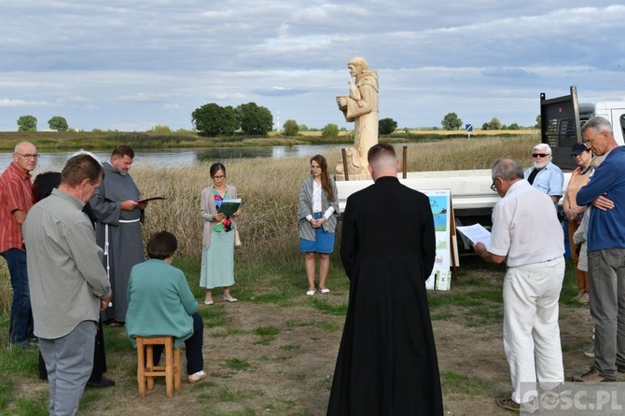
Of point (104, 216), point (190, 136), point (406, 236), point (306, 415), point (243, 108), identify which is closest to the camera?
point (406, 236)

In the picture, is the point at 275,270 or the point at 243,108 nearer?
the point at 275,270

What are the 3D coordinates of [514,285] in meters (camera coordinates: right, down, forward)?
(1.48, 0.57, 5.17)

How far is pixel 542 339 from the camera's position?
5.31m

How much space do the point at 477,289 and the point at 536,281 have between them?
4.75 meters

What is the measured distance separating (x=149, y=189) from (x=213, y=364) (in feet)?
28.9

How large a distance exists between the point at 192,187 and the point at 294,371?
9149mm

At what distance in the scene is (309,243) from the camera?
30.8ft

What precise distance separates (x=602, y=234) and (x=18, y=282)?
537 centimetres

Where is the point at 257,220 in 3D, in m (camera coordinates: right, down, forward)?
(-1.03, 0.24, 13.23)

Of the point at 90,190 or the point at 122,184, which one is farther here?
the point at 122,184

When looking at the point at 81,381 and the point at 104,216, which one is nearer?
the point at 81,381

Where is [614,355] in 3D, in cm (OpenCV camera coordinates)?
(246, 121, 575)

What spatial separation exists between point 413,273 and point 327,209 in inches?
196

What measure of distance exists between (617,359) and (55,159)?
21.7 metres

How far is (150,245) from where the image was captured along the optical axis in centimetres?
565

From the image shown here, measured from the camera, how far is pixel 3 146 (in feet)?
120

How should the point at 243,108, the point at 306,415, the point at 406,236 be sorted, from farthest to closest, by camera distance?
the point at 243,108, the point at 306,415, the point at 406,236

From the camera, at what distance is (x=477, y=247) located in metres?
5.47

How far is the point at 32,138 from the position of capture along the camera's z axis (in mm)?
39375

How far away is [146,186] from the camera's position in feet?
50.5

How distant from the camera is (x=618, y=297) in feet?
19.1

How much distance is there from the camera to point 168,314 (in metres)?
5.55
